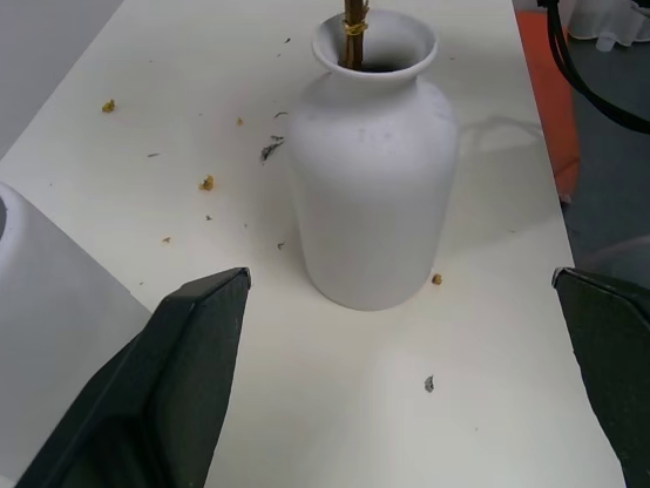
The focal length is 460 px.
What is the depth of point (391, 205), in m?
0.183
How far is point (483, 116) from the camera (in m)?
0.344
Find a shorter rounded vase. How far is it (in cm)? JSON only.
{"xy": [372, 173], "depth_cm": 17.3}
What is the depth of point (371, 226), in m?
0.192
